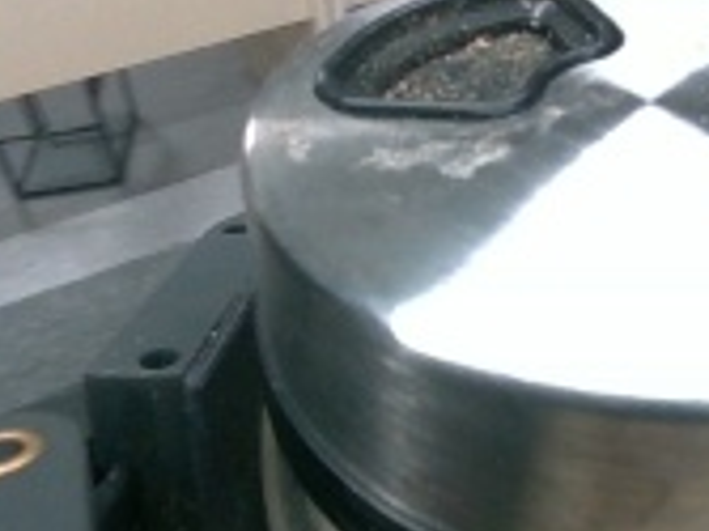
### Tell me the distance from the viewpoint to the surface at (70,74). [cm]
about 154.5 centimetres

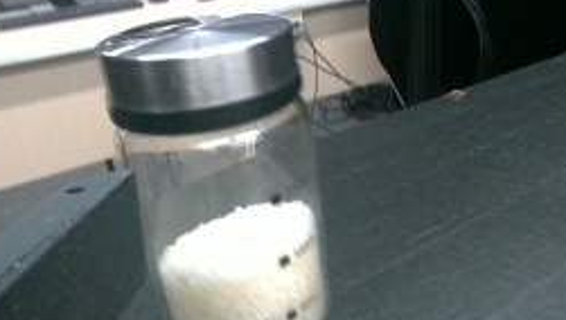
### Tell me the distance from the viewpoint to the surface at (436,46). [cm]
about 146.6 centimetres

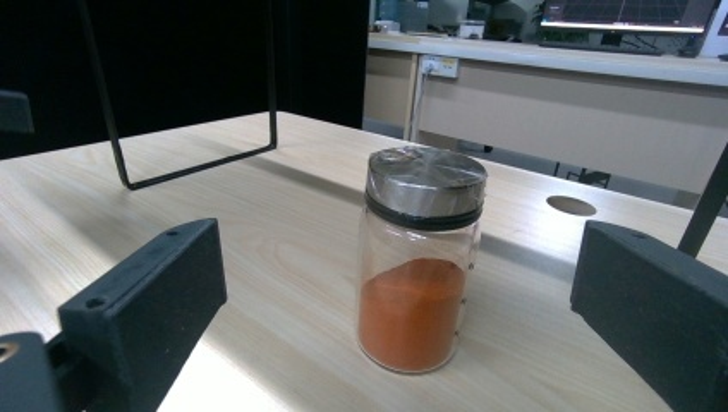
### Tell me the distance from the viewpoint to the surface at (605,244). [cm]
about 8.9 centimetres

